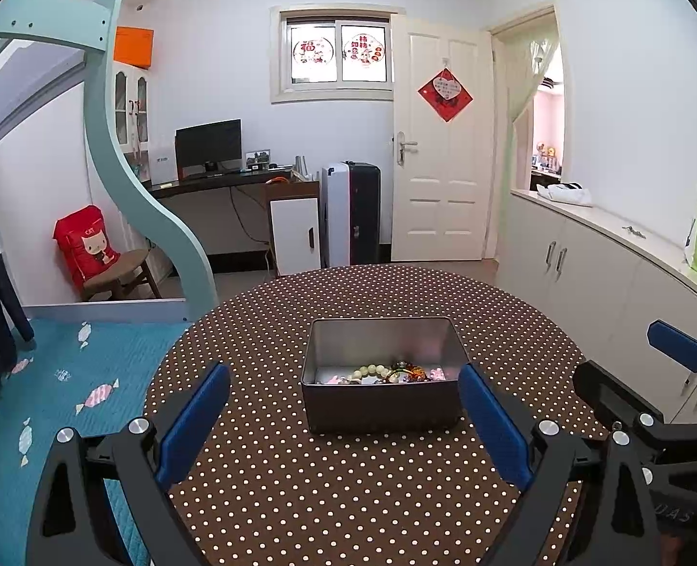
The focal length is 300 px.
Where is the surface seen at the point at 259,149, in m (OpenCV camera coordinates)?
(-0.640, -0.971, 1.936)

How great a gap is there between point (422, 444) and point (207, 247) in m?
2.411

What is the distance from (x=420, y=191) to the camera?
2.144 metres

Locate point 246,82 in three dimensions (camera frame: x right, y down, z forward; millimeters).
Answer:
(-734, -1463, 1708)

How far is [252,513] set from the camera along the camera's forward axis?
0.561ft

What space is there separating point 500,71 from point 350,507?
2.713 meters

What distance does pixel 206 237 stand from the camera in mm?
2221

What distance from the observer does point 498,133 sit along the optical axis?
1.952 m

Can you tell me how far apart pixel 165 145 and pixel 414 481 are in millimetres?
2444

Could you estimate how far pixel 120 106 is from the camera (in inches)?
49.89

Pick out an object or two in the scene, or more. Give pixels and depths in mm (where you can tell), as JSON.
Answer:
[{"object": "tin", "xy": [381, 409], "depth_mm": 231}, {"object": "beads", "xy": [392, 373], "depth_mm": 315}, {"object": "desk", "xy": [228, 182], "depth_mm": 1616}, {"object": "door", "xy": [441, 165], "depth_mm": 2056}, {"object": "bunk bed", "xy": [102, 117]}]

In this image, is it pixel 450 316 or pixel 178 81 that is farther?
pixel 178 81

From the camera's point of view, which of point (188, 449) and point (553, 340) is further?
point (553, 340)

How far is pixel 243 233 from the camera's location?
2.246 meters

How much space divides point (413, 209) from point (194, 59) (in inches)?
82.96

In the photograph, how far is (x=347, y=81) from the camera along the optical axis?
1902mm

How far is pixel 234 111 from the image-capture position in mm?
1787

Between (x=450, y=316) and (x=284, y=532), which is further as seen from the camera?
(x=450, y=316)
